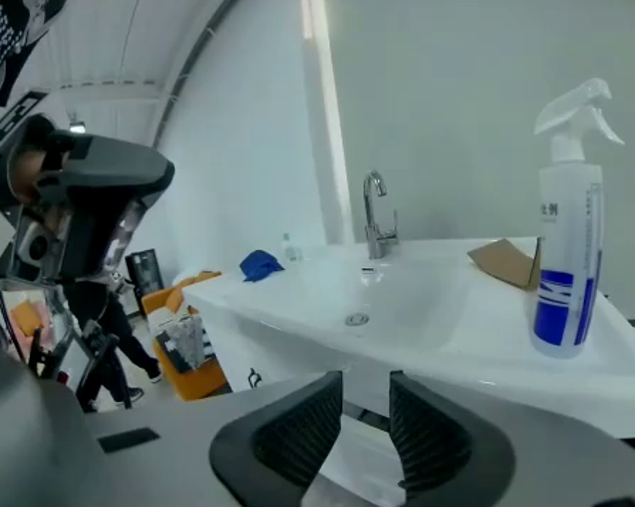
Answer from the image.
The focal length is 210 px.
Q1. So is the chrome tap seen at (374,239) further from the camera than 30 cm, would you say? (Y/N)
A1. Y

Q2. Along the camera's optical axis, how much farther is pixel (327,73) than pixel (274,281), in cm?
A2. 17 cm

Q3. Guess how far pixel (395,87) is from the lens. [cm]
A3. 70 cm

